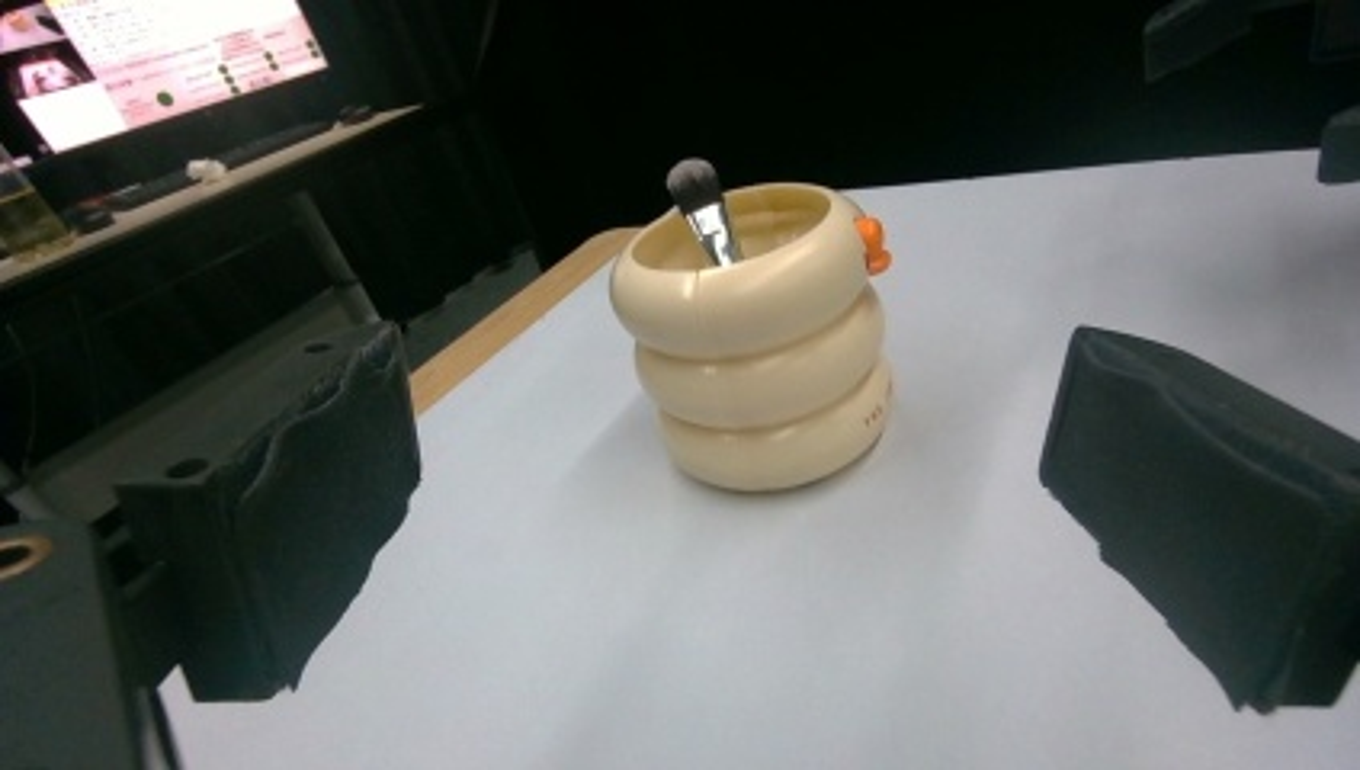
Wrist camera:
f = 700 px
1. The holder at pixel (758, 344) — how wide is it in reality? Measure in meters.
Probably around 0.099 meters.
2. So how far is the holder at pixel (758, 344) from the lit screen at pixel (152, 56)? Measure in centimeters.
They're about 169.1 centimeters apart.
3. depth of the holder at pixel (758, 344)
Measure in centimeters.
24.4 centimeters from the camera.
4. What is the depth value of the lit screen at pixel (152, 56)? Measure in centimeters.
137.6 centimeters.
